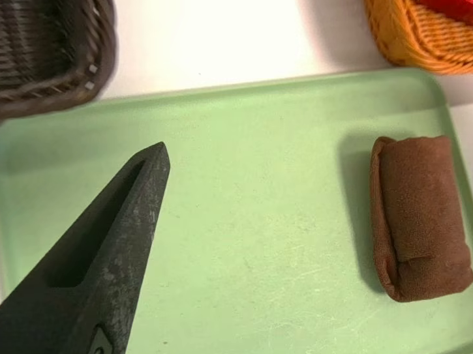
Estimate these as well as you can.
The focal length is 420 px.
Prompt: Is the breadth of the brown terry cloth at pixel (421, 250) smaller than 8.9 cm?
1) No
2) Yes
Response: 2)

Prompt: distance from camera to the green tray at pixel (270, 317)?
1) 10 cm
2) 33 cm
3) 15 cm
4) 22 cm
Response: 2)

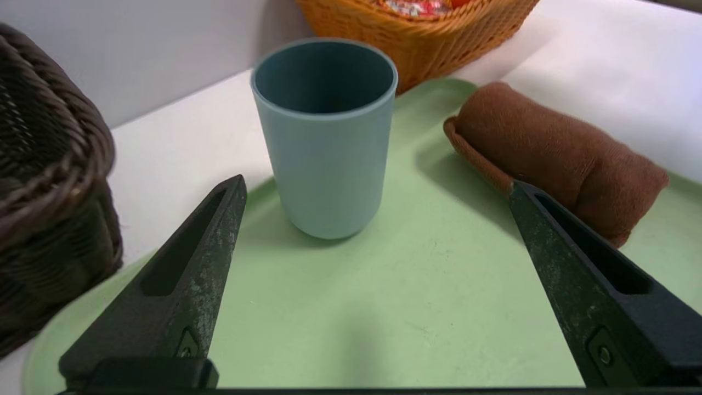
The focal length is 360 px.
Prompt: Is the breadth of the light blue cup at pixel (325, 80) smaller than 10 cm?
1) No
2) Yes
Response: 2)

Prompt: distance from camera to the brown towel at pixel (525, 143)?
1) 34 cm
2) 22 cm
Response: 2)

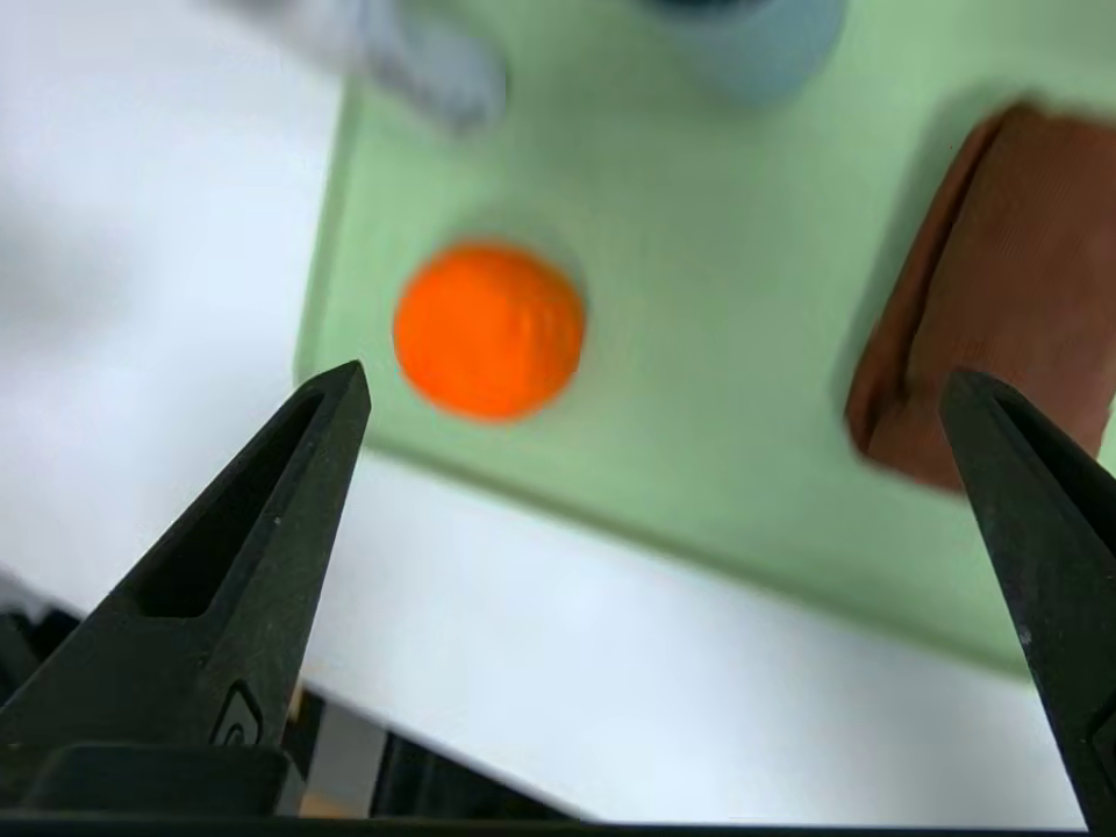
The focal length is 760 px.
Prompt: Is the breadth of the orange at pixel (489, 317) smaller than 3 cm?
1) No
2) Yes
Response: 1)

Prompt: distance from camera to the pale green tray at pixel (727, 219)?
1) 13 cm
2) 8 cm
3) 32 cm
4) 20 cm
Response: 3)

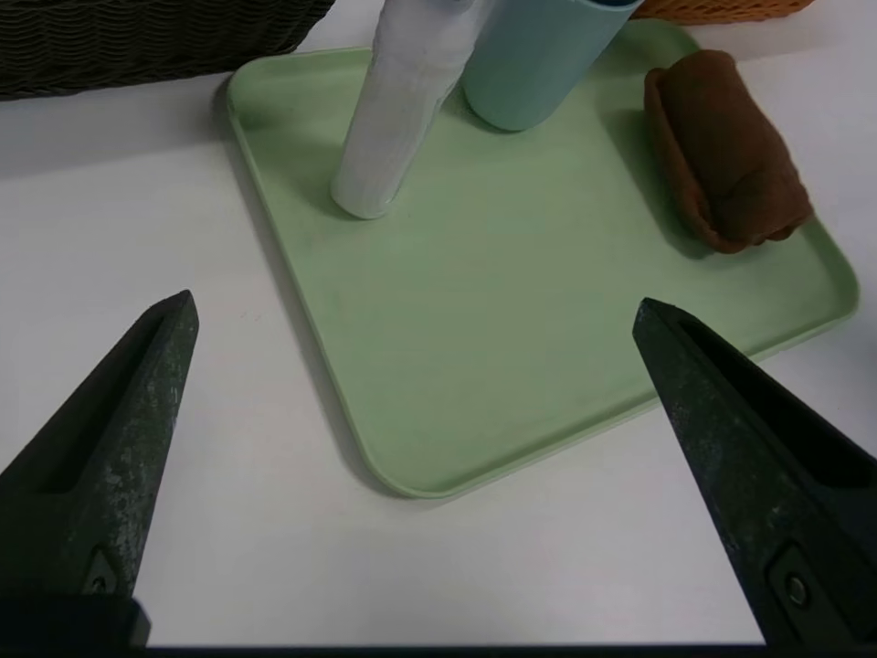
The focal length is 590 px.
Prompt: distance from camera to the brown towel at pixel (741, 197)?
1) 36 cm
2) 71 cm
Response: 1)

